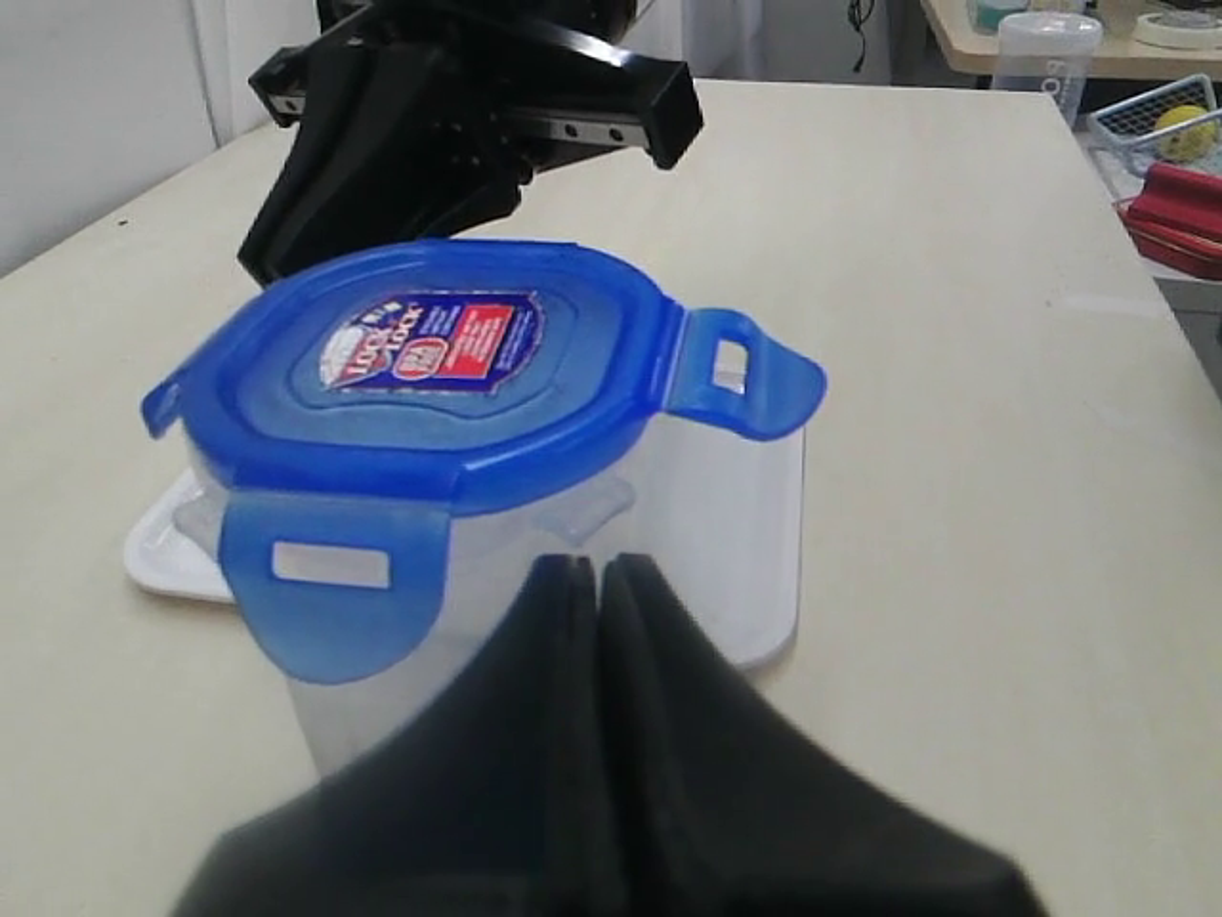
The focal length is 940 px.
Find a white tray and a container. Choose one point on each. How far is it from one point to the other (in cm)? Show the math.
White tray: at (736, 577), depth ≈ 35.2 cm
Container: at (417, 419), depth ≈ 15.4 cm
Gap across the image ≈ 10.0 cm
Depth gap = 35.2 - 15.4 = 19.8 cm
Distance = √(gap across the image² + depth gap²) = √(10.0² + 19.8²) = 22.2 cm
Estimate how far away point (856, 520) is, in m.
0.384
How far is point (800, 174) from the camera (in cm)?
71.3
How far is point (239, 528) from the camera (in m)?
0.143
